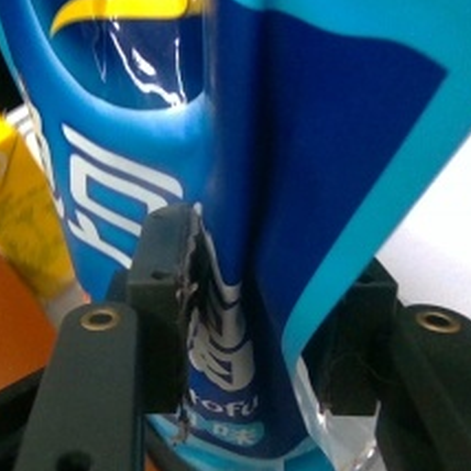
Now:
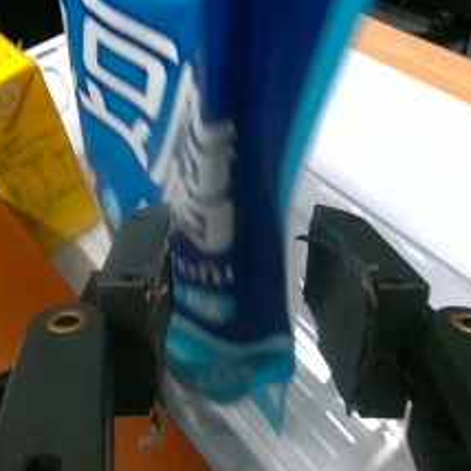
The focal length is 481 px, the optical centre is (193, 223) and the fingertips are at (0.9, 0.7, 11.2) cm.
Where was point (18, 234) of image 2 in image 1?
[15, 287]
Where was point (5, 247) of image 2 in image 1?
[3, 300]
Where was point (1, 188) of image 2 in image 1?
out of view
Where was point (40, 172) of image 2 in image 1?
[34, 226]
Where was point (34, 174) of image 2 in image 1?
[27, 228]
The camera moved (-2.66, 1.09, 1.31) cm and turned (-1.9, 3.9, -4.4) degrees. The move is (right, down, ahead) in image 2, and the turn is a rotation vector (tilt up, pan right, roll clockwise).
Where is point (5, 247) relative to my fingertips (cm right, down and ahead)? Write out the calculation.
Same point in image 1: (3, 300)
Lens distortion: small
Corrected for the turn = (3, 300) rotated by (1.9, -3.9, 4.4) degrees = (-40, 269)
Shift in x = -40 − 5 = -45 px
Pixels from centre = -40 − 193 = -233 px
Depth = (focal length × move right − pixels from centre × move ahead) / shift = (481 × (-2.66) − (-233) × 1.31) / (-45) = (-1279.46 − (-305.23)) / (-45) = -974.23 / (-45) = 21.6 cm
Right of the camera = (x − centre x) × depth / focal length = (5 − 193) × 21.6 / 481 = -8.4 cm
Down from the camera = (y − centre y) × depth / focal length = (247 − 223) × 21.6 / 481 = 1.1 cm
From the fingertips = (right, down, depth) − fingertips = (-8.4, 1.1, 21.6) − (0.9, 0.7, 11.2) = (-9.3, 0.4, 10.4) cm
Between the fingers? no
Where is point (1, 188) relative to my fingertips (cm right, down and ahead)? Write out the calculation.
Same point in image 1: out of view, so can't triangulate
Depth ≈ 22.7 cm
Right of the camera = (x − centre x) × depth / focal length = (1 − 193) × 22.7 / 481 = -9.1 cm
Down from the camera = (y − centre y) × depth / focal length = (188 − 223) × 22.7 / 481 = -1.7 cm
From the fingertips = (right, down, depth) − fingertips = (-9.1, -1.7, 22.7) − (0.9, 0.7, 11.2) = (-10.0, -2.4, 11.5) cm
Between the fingers? no
